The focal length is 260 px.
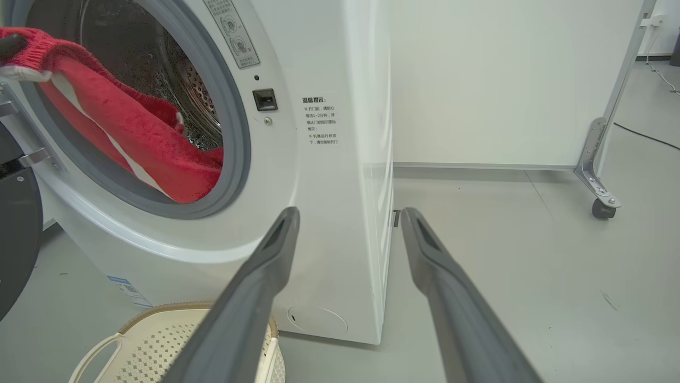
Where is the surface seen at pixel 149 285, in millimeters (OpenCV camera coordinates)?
(-365, 185, 493)

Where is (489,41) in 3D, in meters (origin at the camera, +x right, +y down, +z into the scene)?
(0.364, -0.359, 0.623)

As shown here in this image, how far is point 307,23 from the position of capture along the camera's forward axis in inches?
7.47

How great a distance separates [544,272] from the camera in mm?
556

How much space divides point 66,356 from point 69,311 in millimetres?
143

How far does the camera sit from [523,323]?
0.475 m

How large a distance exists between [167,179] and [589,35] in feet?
2.915

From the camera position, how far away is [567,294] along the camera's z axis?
50.8cm

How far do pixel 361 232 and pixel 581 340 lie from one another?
0.472 metres

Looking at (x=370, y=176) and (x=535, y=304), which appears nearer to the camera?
(x=370, y=176)

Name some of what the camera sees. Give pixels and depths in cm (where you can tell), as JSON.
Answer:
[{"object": "red cloth", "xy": [133, 139], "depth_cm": 27.5}, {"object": "grey gasket", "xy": [233, 160], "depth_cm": 29.4}, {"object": "washing machine door", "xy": [16, 233]}]

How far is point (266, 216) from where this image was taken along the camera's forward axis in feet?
1.118

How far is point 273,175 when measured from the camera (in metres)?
0.299

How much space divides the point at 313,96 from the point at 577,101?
2.575 feet

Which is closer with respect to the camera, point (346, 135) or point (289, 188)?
point (346, 135)

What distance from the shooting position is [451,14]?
60.8 centimetres

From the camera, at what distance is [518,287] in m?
0.535

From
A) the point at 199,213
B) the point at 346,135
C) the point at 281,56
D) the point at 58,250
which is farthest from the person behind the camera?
the point at 58,250
